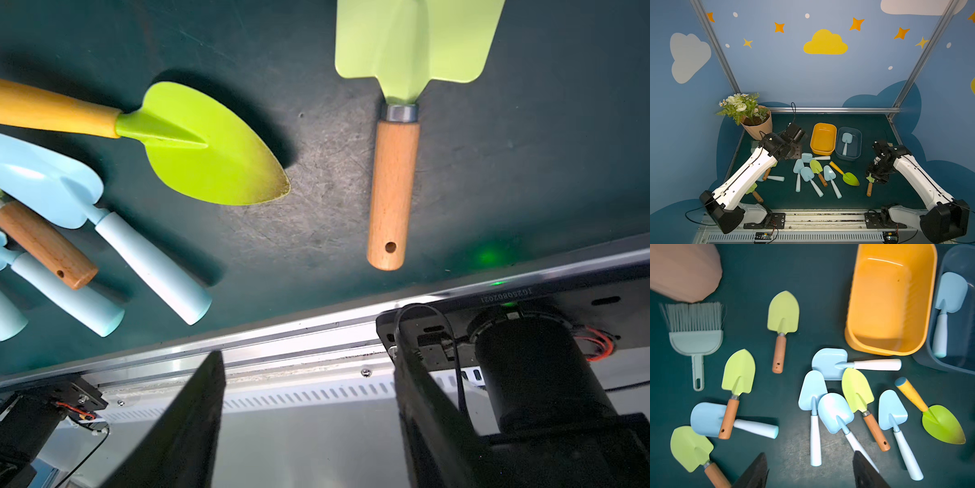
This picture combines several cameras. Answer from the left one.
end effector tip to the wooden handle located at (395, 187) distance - 10.6 cm
